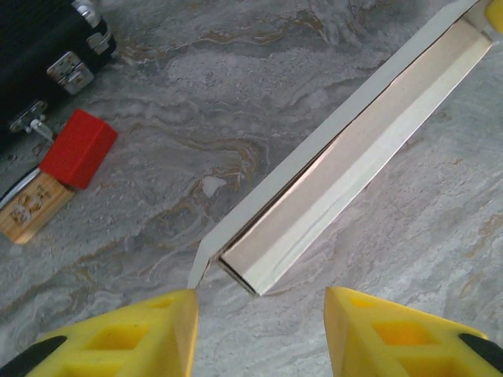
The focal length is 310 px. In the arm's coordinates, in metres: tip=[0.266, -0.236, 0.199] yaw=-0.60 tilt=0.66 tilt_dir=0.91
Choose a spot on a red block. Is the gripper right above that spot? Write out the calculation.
Red block: pixel (84, 141)
Where the gripper would land: (254, 286)
Error right in the image ≈ -0.139 m
Error up in the image ≈ 0.108 m
Image right, in the arm's axes = (cos(yaw), sin(yaw)) = (cos(-0.60), sin(-0.60)) = (0.825, -0.565)
Image up, in the arm's axes = (-sin(yaw), cos(yaw)) = (0.565, 0.825)
Move = error right * image right + error up * image up = -0.139 * (0.825, -0.565) + 0.108 * (0.565, 0.825) = (-0.054, 0.168) m
Target = tip + move = (0.266, -0.236) + (-0.054, 0.168) = (0.212, -0.068) m
Length of the move = sqrt((-0.054)^2 + 0.168^2) = 0.176 m
Lined up (within 0.02 m)? 0.176 >= 0.02, so no
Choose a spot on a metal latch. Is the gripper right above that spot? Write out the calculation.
Metal latch: pixel (71, 72)
Where the gripper would land: (254, 286)
Error right in the image ≈ -0.153 m
Error up in the image ≈ 0.168 m
Image right, in the arm's axes = (cos(yaw), sin(yaw)) = (cos(-0.60), sin(-0.60)) = (0.825, -0.565)
Image up, in the arm's axes = (-sin(yaw), cos(yaw)) = (0.565, 0.825)
Move = error right * image right + error up * image up = -0.153 * (0.825, -0.565) + 0.168 * (0.565, 0.825) = (-0.031, 0.225) m
Target = tip + move = (0.266, -0.236) + (-0.031, 0.225) = (0.235, -0.011) m
Length of the move = sqrt((-0.031)^2 + 0.225^2) = 0.227 m
Lined up (within 0.02 m)? 0.227 >= 0.02, so no
